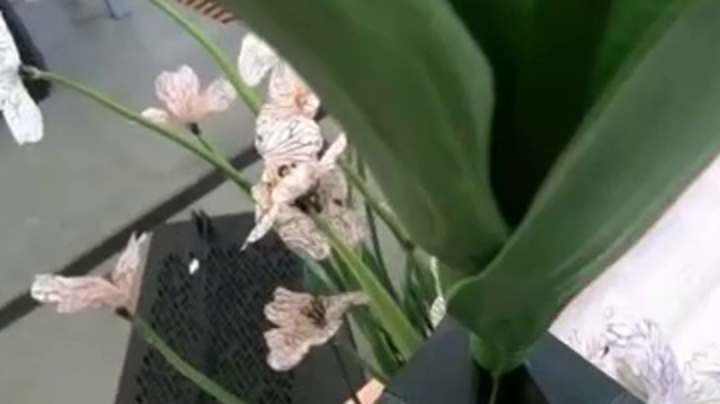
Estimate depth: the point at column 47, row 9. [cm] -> 284.7 centimeters
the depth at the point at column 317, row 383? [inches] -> 29.6 inches
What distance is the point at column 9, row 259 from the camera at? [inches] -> 72.4 inches
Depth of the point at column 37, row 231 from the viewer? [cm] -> 190.3 centimeters
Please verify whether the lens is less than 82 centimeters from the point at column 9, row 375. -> Nope
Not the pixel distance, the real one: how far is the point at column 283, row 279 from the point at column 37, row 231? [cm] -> 129.7 centimeters
